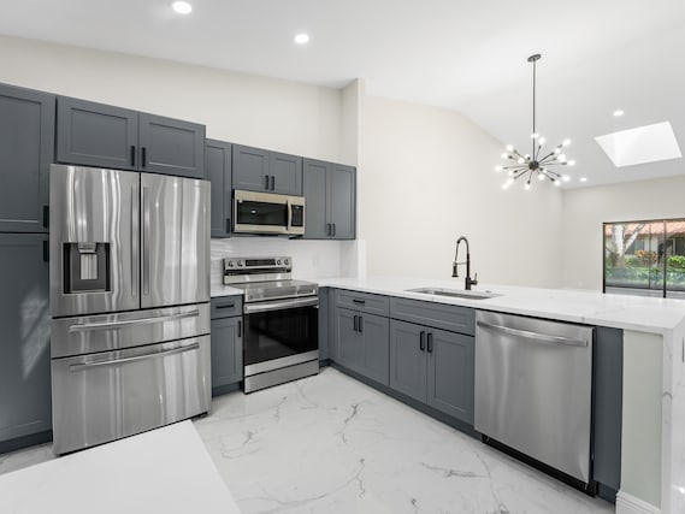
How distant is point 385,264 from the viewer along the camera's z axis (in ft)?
16.0

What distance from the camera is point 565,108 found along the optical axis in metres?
5.70

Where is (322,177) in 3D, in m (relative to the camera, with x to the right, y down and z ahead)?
(-0.23, -0.89, 4.03)

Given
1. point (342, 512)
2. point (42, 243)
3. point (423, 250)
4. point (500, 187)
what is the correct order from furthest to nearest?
point (500, 187), point (423, 250), point (42, 243), point (342, 512)

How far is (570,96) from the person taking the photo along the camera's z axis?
5364mm

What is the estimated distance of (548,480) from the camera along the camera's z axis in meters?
2.01

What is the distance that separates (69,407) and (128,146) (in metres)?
1.76

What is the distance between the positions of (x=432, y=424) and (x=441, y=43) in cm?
348

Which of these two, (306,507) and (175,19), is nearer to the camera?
(306,507)

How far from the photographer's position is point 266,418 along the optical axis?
2.73 metres

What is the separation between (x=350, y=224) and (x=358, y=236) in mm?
173

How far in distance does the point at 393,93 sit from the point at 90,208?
12.6 ft

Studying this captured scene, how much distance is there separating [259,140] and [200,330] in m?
2.27

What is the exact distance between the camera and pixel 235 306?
10.1ft

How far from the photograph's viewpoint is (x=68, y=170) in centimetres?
220

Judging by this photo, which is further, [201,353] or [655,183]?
[655,183]

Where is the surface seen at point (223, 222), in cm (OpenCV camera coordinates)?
(-111, -32, 336)

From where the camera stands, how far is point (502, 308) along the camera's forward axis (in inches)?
86.2

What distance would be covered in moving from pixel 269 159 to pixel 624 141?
735 centimetres

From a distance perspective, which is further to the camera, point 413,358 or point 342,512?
point 413,358

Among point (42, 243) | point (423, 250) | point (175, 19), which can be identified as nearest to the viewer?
point (42, 243)

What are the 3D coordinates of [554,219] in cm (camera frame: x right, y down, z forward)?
(501, -88, 848)

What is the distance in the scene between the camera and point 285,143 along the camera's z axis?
13.9 feet
